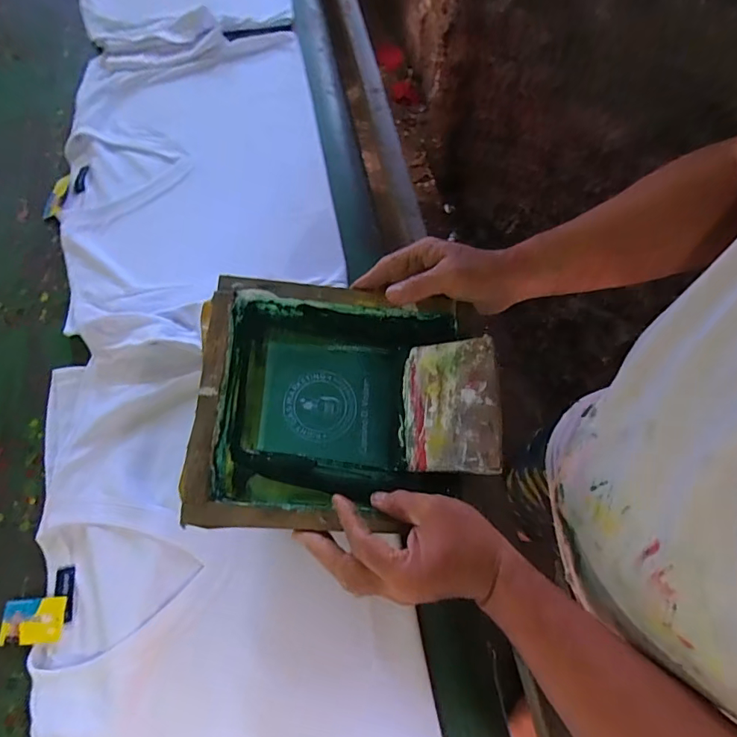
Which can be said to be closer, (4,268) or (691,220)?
(691,220)

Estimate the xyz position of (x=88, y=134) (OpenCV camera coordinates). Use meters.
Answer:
(-0.409, -0.342, 0.693)

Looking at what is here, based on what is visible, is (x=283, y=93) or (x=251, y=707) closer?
(x=251, y=707)

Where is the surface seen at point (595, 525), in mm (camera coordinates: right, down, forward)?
(183, 126, 384)

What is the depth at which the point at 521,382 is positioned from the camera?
4.927 feet

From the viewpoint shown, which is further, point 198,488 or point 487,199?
point 487,199

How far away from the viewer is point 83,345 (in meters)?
0.56

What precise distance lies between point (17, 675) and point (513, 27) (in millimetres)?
1420

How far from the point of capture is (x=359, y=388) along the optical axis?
49.8 centimetres

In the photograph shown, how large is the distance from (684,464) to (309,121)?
25.96 inches

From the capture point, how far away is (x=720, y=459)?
0.28m

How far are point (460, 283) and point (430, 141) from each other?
1.65 m

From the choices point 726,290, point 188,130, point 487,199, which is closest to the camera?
point 726,290

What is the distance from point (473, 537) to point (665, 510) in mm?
141

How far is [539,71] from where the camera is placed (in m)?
1.10

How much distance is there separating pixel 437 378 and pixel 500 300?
0.338 feet

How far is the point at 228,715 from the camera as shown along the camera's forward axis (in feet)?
1.44

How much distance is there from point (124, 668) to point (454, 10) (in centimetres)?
162.7

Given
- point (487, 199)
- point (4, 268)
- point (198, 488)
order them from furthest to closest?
1. point (487, 199)
2. point (4, 268)
3. point (198, 488)

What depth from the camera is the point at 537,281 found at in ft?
1.53

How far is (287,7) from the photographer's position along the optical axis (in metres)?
0.81

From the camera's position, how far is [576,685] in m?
0.33

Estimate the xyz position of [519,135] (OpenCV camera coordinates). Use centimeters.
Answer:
(39.6, -61.1, 124.3)
